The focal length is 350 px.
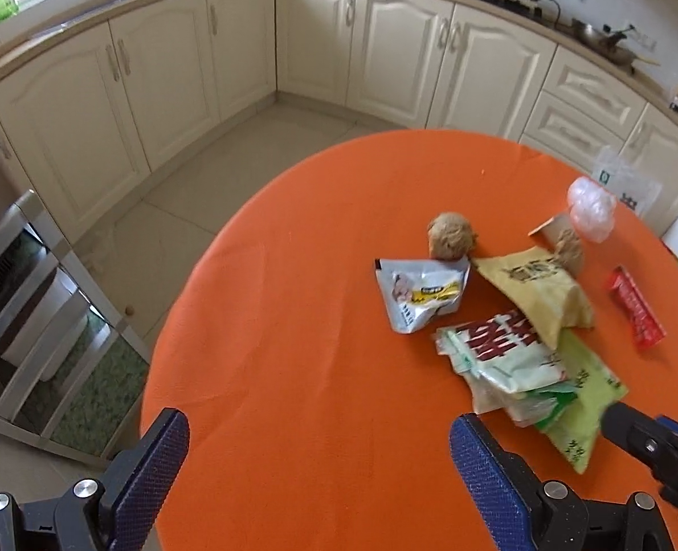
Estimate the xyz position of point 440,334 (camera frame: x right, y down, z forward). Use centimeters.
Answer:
(6.6, 3.7, 22.7)

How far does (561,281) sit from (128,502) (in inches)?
11.11

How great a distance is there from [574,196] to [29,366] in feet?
2.96

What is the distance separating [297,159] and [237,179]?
292 mm

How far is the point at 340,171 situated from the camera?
0.34 meters

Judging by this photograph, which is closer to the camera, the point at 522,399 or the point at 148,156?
the point at 522,399

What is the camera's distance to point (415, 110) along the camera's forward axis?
5.325 ft

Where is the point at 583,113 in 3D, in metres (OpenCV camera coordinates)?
(1.008, -0.686, 1.130)

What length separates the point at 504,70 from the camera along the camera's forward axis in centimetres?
122.5

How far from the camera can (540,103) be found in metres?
1.23

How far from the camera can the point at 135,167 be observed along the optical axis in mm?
1341

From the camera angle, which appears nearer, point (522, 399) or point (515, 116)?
point (522, 399)

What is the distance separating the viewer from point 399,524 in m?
0.16

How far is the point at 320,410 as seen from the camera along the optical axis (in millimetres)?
200

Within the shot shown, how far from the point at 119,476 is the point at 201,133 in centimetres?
179.9

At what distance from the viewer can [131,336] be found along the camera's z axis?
2.429 feet

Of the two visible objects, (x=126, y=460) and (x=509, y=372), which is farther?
(x=509, y=372)
